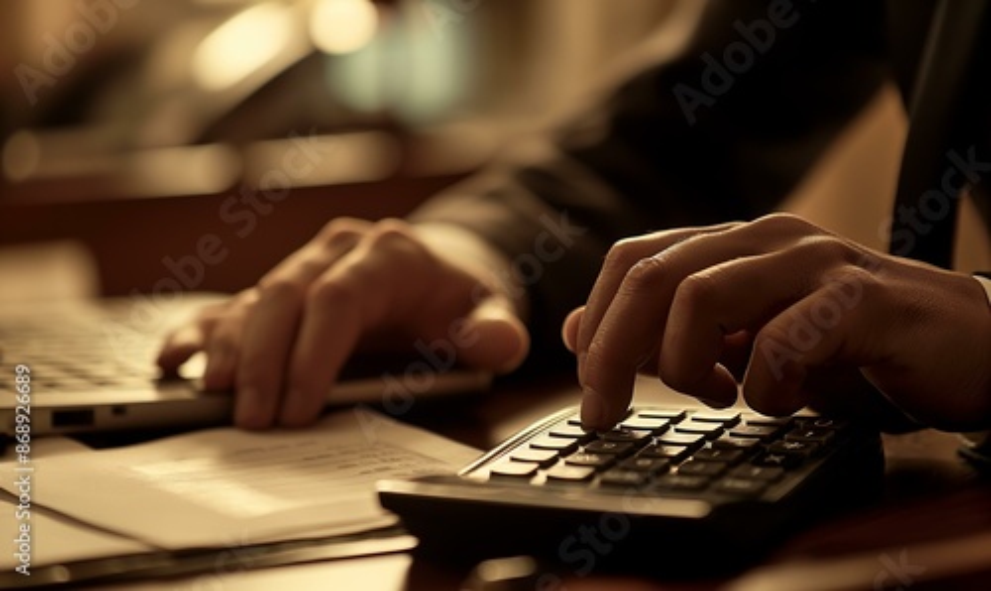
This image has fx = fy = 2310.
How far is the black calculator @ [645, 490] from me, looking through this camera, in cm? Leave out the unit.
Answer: 71.6
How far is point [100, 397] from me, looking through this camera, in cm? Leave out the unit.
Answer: 90.2
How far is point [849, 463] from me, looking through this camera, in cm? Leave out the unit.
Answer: 76.4
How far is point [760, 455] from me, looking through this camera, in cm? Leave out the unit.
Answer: 75.1
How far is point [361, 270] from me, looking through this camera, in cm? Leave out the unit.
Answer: 95.5
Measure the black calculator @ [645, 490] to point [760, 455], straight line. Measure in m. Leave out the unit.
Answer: 0.053
